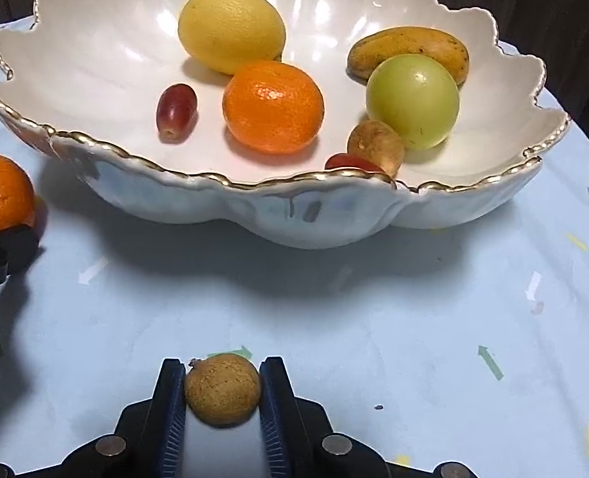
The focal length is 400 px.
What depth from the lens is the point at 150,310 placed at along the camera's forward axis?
0.439 ft

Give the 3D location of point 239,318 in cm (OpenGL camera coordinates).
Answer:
(-1.9, -2.8, -13.7)

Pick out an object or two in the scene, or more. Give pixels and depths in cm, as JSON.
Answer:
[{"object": "longan", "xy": [222, 390], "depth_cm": 10.5}]

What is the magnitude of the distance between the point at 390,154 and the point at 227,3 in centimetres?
11.8

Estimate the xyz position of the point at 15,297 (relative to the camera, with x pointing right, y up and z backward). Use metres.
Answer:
(-0.107, -0.022, -0.125)

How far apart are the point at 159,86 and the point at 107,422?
18.5cm

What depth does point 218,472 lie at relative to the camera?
0.103 meters

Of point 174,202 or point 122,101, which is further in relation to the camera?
point 122,101

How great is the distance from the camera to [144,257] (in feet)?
0.481

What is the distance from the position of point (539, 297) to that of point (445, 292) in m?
0.054

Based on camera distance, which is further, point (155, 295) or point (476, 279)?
point (476, 279)

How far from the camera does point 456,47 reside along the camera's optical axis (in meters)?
0.202

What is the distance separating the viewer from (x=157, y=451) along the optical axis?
7.3 cm

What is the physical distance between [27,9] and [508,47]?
2.022 ft

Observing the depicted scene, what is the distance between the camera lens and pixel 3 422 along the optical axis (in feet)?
0.314

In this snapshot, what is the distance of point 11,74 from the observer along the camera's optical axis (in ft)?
0.414

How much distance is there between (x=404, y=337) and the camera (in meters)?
0.142

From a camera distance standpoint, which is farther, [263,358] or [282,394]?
[263,358]
